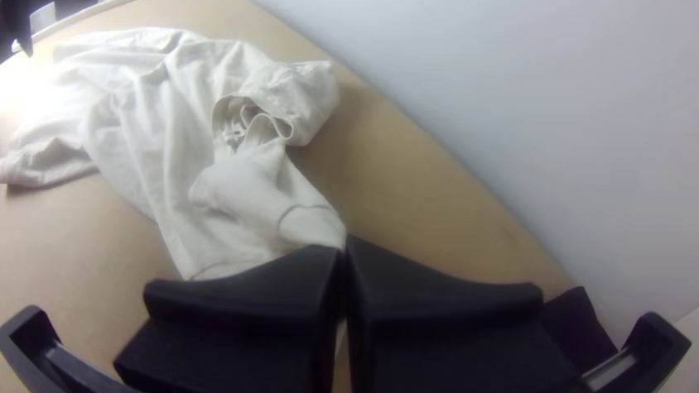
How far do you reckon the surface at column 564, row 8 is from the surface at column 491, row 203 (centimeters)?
roughly 32.4 cm
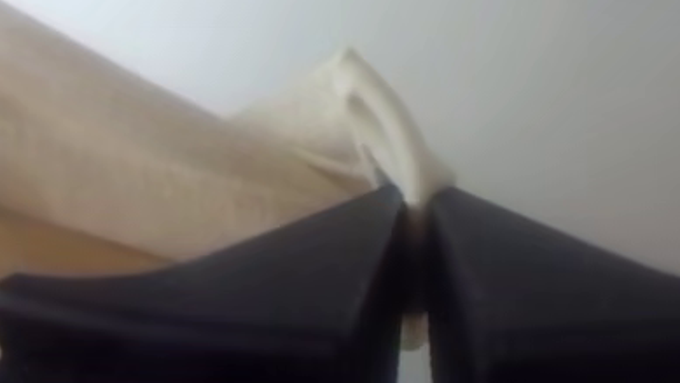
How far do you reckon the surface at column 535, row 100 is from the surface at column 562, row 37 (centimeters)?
roughly 7.9 cm
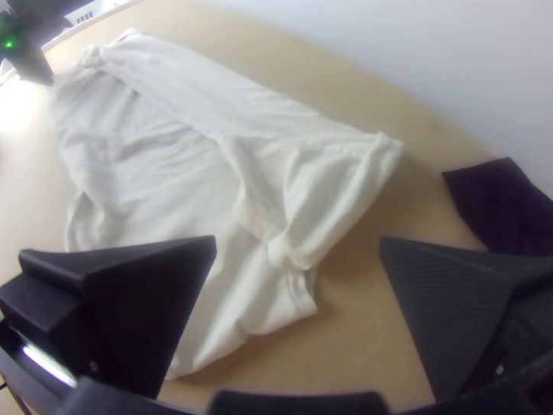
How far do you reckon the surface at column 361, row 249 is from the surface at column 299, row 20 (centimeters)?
roughly 57.2 cm
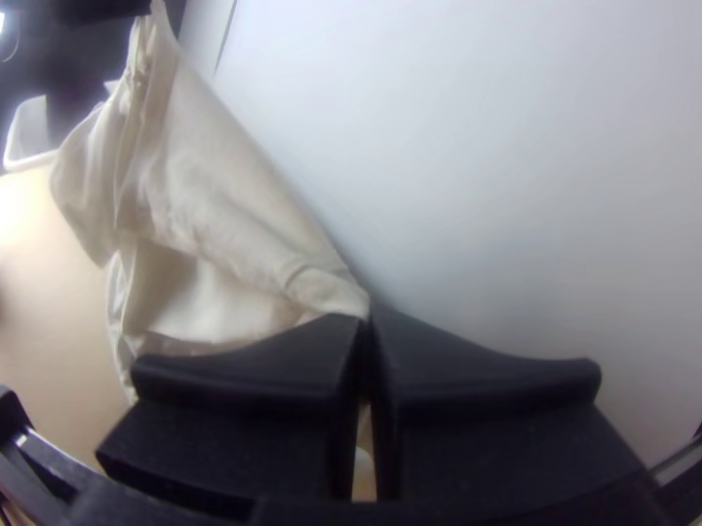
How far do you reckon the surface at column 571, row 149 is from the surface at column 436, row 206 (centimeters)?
roughly 25.6 cm
